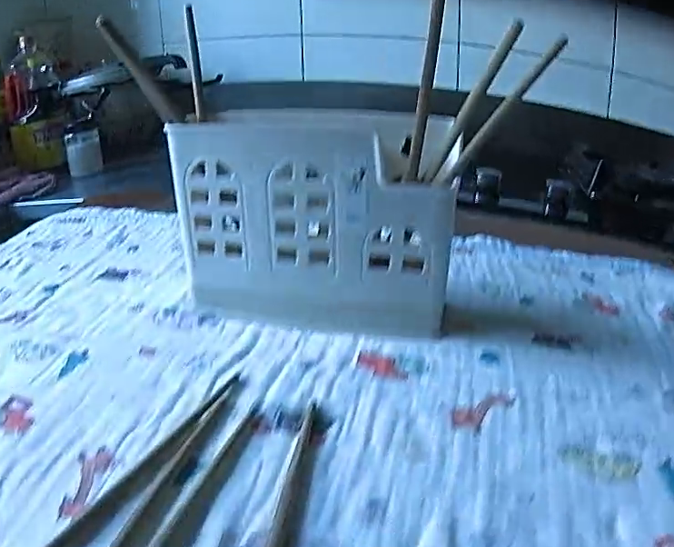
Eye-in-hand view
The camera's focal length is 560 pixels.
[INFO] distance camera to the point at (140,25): 1201mm
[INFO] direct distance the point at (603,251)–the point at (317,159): 403mm
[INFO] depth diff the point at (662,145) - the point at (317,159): 710mm
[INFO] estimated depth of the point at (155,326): 395mm
